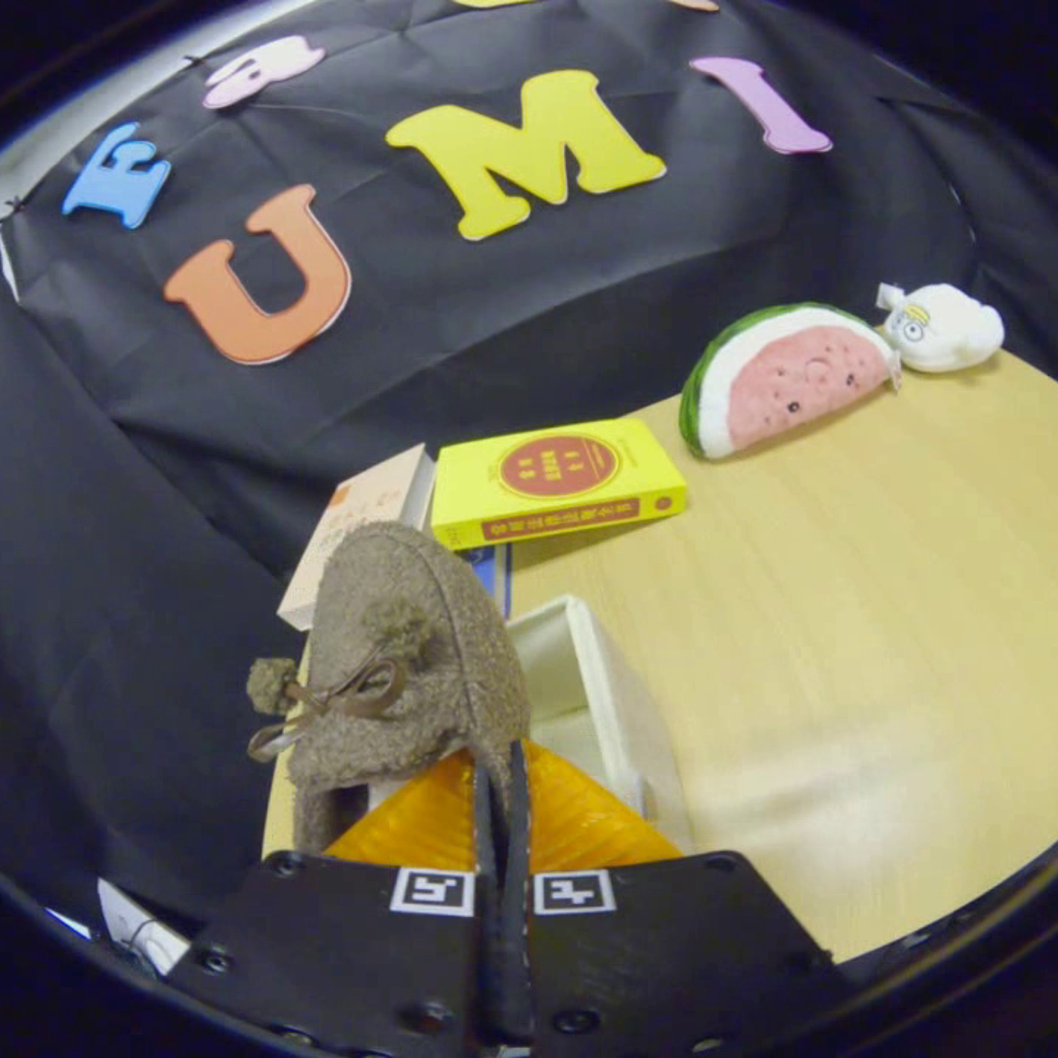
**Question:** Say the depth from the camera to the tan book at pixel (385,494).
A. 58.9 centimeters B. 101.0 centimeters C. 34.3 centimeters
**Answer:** A. 58.9 centimeters

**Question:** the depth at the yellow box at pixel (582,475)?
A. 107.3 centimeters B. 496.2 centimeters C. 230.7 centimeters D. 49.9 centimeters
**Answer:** D. 49.9 centimeters

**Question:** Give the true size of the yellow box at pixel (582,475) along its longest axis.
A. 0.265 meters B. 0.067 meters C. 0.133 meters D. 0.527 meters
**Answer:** A. 0.265 meters

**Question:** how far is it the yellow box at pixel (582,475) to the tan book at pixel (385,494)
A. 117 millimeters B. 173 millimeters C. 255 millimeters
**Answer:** C. 255 millimeters

